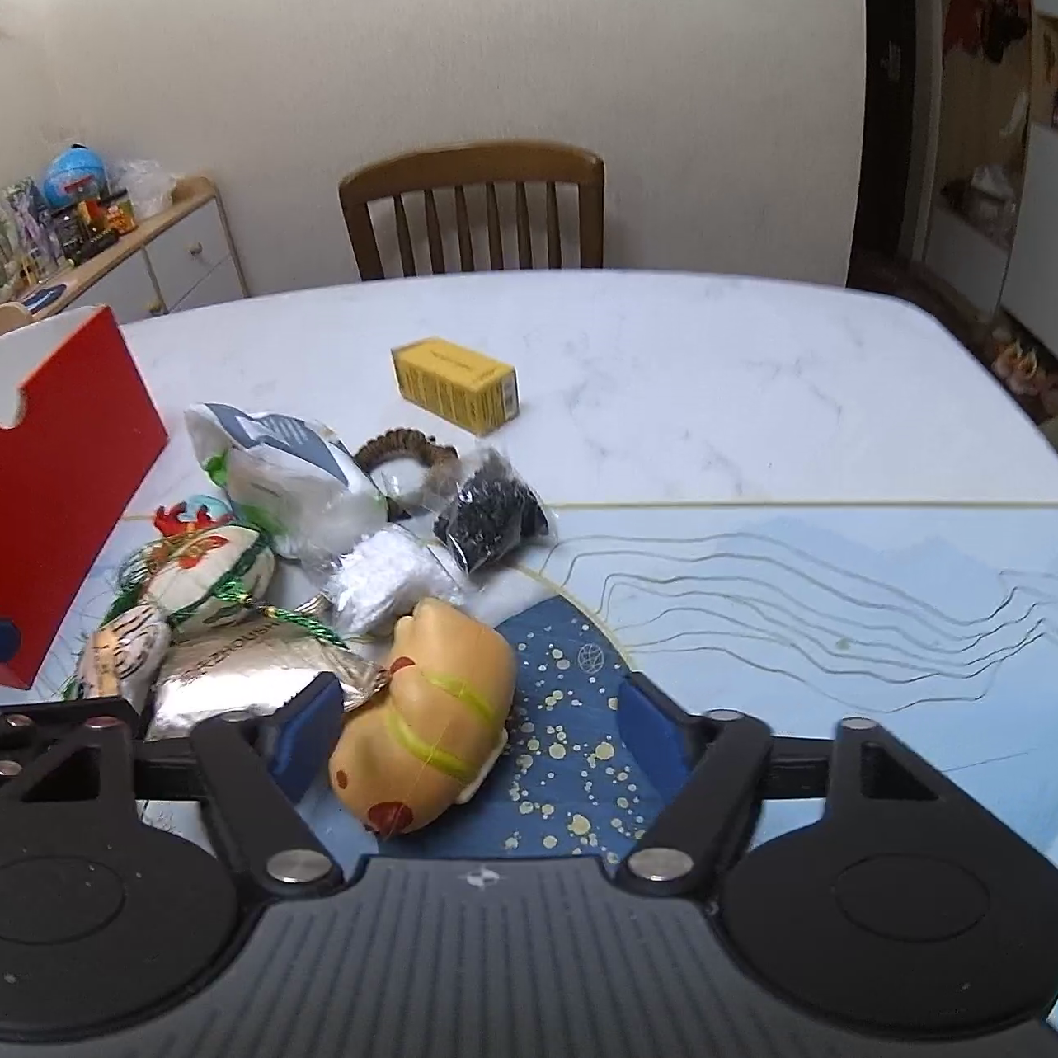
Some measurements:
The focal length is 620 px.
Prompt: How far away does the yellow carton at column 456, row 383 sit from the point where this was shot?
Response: Depth: 32.5 cm.

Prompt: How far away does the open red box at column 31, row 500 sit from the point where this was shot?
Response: Depth: 25.6 cm.

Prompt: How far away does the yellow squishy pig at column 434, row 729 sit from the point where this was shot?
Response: Depth: 17.3 cm.

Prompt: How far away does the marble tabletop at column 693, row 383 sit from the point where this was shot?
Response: Depth: 35.7 cm.

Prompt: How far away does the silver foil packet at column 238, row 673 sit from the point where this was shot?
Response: Depth: 18.9 cm.

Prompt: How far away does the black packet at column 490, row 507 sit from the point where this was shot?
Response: Depth: 26.0 cm.

